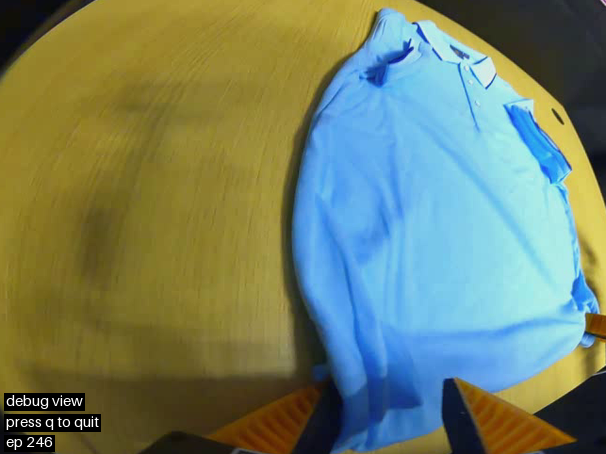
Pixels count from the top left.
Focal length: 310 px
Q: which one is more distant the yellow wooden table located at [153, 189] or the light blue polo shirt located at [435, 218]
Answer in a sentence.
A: For the yellow wooden table located at [153, 189] versus the light blue polo shirt located at [435, 218], the deeper object is the light blue polo shirt.
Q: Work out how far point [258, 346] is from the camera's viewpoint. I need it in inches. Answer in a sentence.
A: The distance from the camera to point [258, 346] comes out to 5.4 inches.
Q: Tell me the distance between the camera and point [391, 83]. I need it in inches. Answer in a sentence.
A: In camera coordinates, point [391, 83] has a depth of 9.4 inches.
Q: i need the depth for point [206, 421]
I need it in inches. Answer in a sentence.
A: Looking through the camera, point [206, 421] is about 4.4 inches away.
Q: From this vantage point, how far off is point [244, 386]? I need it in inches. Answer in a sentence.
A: The picture puts point [244, 386] at a depth of 5.0 inches.
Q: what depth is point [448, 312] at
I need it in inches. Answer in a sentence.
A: The distance from the camera to point [448, 312] comes out to 6.8 inches.
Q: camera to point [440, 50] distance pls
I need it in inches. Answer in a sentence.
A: Point [440, 50] sits 12.8 inches from the camera.
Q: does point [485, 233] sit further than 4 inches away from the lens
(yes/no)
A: yes
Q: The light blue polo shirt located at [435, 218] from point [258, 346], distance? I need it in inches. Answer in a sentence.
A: Measured in 3D, the distance from the light blue polo shirt located at [435, 218] to point [258, 346] is 6.0 inches.
